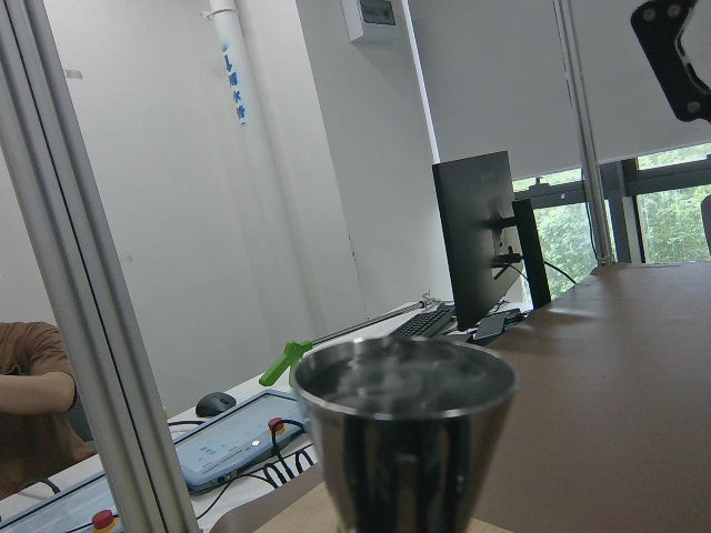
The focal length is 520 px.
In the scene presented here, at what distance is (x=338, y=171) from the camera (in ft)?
7.898

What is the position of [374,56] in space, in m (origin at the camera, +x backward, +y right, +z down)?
(-2.630, 0.096, -1.087)

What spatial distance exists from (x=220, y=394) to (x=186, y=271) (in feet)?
4.906

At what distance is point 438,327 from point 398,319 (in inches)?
8.82

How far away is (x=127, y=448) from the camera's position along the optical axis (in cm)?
48.6

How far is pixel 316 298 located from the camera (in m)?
2.672

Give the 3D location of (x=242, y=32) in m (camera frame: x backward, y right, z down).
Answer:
(-2.522, -0.554, -1.157)

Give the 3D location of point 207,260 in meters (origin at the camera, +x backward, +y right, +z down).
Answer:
(-2.676, -0.771, -0.047)

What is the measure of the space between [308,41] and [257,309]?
1.400 m

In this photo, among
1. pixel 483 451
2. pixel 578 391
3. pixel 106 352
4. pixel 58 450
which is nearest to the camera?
pixel 483 451

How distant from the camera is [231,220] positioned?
2.786m

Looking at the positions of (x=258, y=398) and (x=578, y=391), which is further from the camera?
(x=258, y=398)

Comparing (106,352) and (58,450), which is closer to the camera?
(106,352)

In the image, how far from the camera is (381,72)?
2660 mm

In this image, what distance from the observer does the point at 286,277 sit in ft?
8.699

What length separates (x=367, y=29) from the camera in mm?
2548

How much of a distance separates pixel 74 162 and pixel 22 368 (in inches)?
41.00

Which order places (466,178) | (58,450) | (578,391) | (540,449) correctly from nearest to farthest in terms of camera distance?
(540,449)
(578,391)
(466,178)
(58,450)

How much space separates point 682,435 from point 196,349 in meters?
2.367

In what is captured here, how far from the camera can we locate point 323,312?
104.86 inches

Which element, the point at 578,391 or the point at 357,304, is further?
the point at 357,304

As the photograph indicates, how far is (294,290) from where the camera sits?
266.7cm

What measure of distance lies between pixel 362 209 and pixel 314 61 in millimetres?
707
